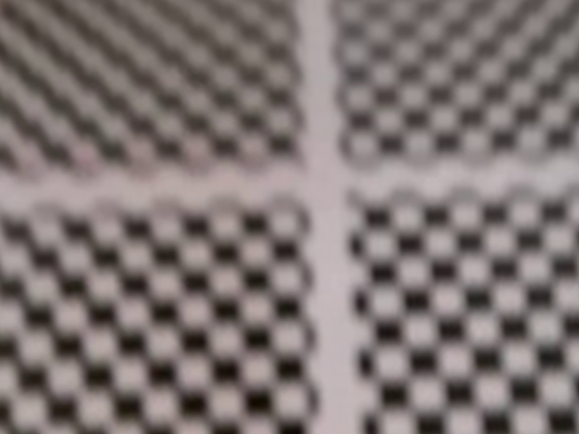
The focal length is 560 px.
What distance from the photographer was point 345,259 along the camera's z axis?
117 millimetres

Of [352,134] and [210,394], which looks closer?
[210,394]

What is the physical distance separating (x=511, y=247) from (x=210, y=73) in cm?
7.7

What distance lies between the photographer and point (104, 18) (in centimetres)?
13.8

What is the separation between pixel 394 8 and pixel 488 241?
0.063 metres

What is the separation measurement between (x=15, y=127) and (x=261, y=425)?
85 millimetres

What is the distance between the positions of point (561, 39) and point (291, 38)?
2.55 inches

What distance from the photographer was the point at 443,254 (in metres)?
0.118

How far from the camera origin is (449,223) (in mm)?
123

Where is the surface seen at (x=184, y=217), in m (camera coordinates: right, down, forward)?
(-0.022, 0.000, 0.120)

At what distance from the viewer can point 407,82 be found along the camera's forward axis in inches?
5.30

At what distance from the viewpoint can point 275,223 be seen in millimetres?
119

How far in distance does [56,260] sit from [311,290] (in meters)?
0.055

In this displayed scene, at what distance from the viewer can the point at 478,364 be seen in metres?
0.116

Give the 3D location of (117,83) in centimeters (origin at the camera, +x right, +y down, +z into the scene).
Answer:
(-3.9, -3.0, 13.2)

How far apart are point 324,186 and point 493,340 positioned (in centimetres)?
4.7

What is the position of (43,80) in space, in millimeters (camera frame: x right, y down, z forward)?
(-57, -31, 133)

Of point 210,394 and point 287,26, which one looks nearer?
point 210,394

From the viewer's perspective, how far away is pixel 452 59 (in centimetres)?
13.7

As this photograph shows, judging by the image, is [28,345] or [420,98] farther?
[420,98]

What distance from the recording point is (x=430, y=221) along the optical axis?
0.414ft
